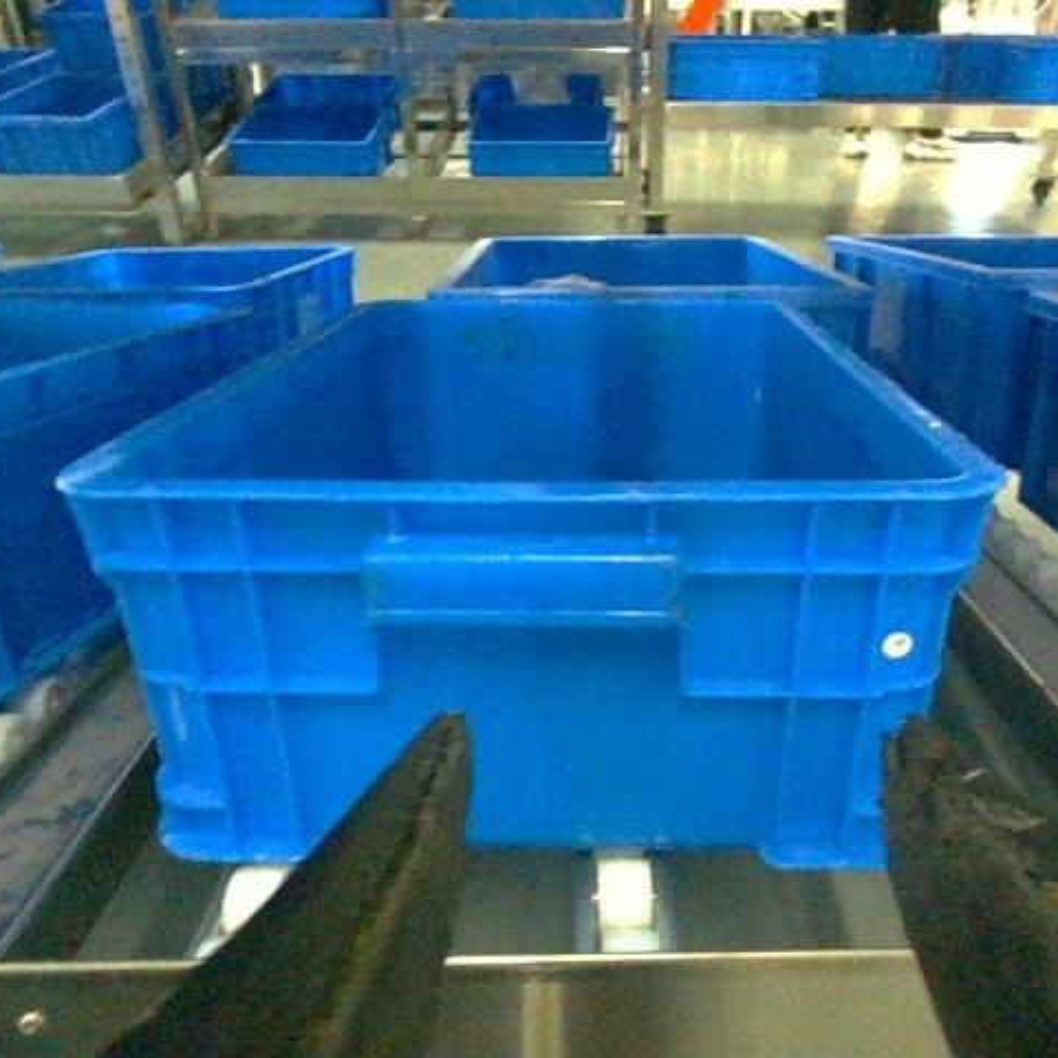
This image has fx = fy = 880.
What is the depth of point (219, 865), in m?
0.360
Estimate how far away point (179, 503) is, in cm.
28.5
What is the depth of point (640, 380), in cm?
68.0
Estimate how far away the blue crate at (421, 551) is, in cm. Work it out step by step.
Real size: about 29.6 cm
Opposite edges: (86, 547), (972, 558)
Size in pixels = sqrt((972 - 86)^2 + (558 - 547)^2) = 886 px
Depth = focal length * real size / size in pixels = 880 * 29.6 / 886 = 29.4 cm
